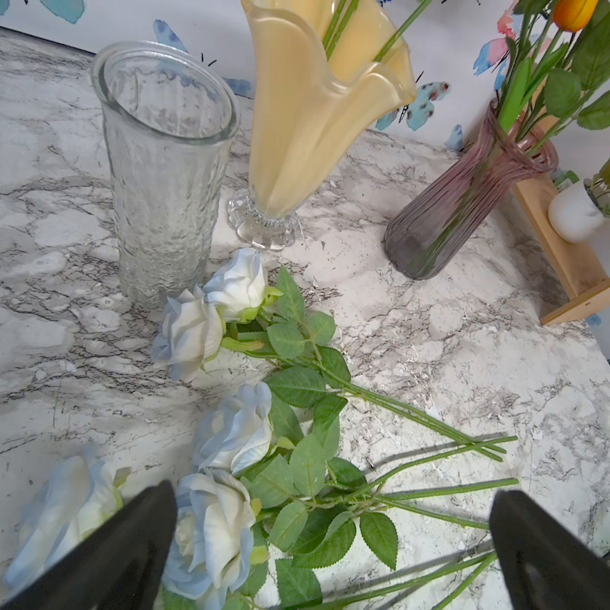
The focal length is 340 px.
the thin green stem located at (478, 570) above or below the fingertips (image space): Below.
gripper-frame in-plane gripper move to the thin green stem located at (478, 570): 15.0 centimeters right, 29.2 centimeters down.
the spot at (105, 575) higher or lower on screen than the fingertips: Lower.
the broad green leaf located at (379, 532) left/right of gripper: Right.
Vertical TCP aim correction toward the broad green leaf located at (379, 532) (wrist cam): Down.
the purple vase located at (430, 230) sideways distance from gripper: 12.4 centimeters right.
